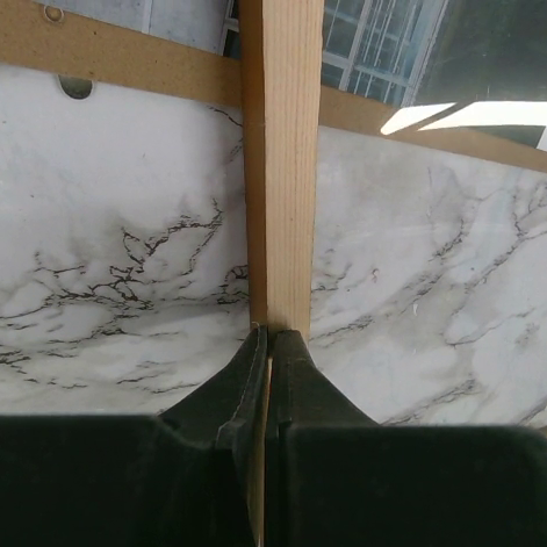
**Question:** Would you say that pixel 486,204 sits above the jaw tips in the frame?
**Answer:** Yes.

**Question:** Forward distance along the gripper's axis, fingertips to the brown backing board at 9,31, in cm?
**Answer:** I'd say 2.8 centimeters.

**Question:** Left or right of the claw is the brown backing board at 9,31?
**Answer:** That's left.

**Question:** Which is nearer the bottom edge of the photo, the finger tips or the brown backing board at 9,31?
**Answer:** The finger tips are closer to the bottom edge than the brown backing board at 9,31.

